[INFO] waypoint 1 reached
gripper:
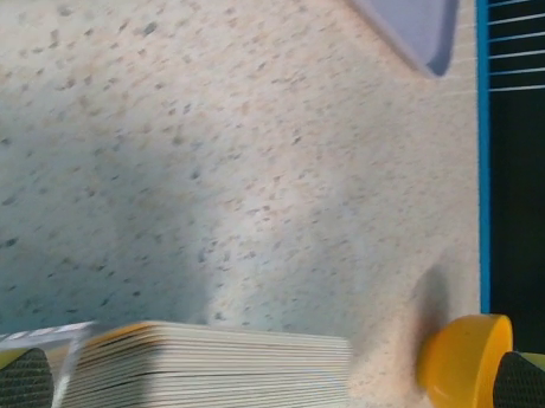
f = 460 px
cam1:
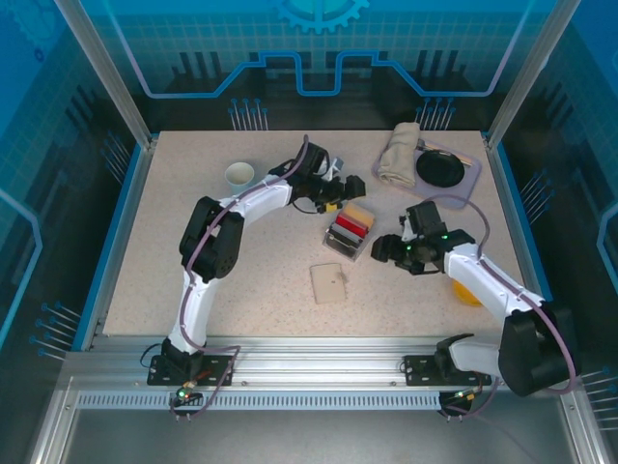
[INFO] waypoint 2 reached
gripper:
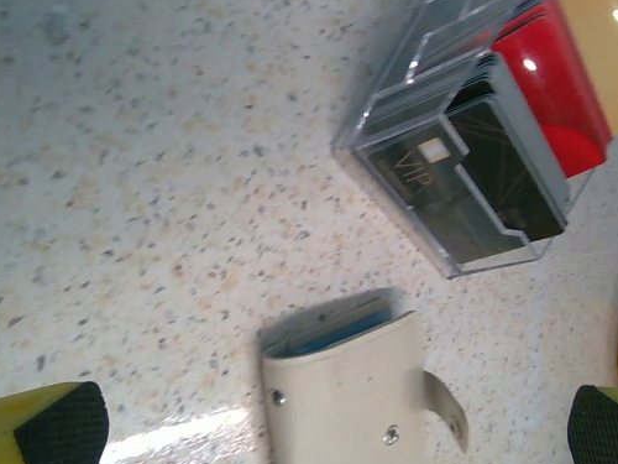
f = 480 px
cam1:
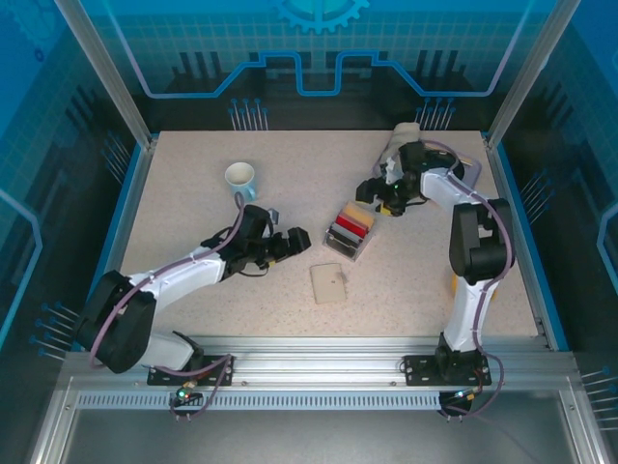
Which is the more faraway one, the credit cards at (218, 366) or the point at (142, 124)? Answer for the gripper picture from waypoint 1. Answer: The point at (142, 124), I'd say.
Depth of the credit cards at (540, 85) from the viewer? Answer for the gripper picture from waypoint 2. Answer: I'd estimate 0.19 m.
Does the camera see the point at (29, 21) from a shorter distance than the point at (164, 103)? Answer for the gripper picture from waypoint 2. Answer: yes
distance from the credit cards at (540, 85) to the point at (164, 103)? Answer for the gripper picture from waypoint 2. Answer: Estimated: 0.15 m.
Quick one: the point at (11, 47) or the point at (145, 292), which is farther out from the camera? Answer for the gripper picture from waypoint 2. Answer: The point at (145, 292) is further.
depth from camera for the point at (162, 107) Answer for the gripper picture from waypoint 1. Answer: The depth is 0.18 m.
